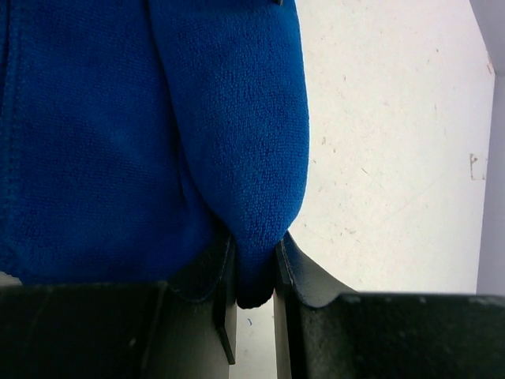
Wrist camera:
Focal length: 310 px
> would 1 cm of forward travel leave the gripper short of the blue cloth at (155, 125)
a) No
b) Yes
b)
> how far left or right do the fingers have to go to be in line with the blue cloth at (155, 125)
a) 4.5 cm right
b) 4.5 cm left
b)
